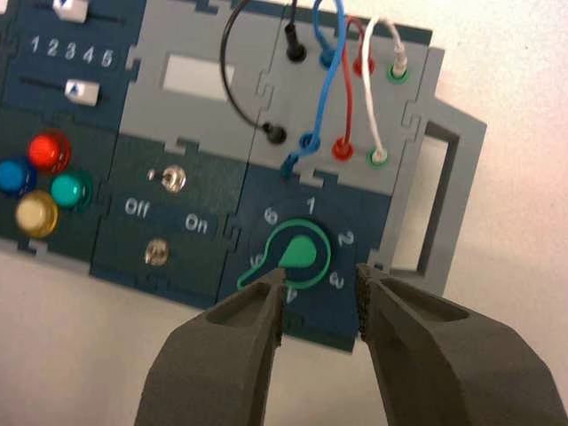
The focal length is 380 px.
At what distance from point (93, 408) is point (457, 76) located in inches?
18.24

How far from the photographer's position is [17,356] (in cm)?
39.2

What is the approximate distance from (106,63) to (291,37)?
141 mm

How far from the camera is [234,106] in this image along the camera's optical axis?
0.257 m

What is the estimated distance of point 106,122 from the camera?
0.906 ft

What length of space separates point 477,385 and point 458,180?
0.191 meters

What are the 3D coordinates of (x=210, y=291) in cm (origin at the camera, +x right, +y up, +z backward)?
(-5.1, -5.5, -26.6)

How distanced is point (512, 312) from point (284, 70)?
10.66 inches

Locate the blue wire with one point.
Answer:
(327, 85)

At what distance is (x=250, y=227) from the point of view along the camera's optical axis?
0.260 meters

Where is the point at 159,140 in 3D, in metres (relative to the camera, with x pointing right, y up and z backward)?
(-0.088, 0.051, -0.270)

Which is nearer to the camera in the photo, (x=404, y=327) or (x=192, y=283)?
(x=404, y=327)

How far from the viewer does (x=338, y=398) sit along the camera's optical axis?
0.336 m

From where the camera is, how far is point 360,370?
33.2cm

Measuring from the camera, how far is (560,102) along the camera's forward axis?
0.302 m

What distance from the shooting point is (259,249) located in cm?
25.9

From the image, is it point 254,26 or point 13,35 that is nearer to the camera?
point 254,26
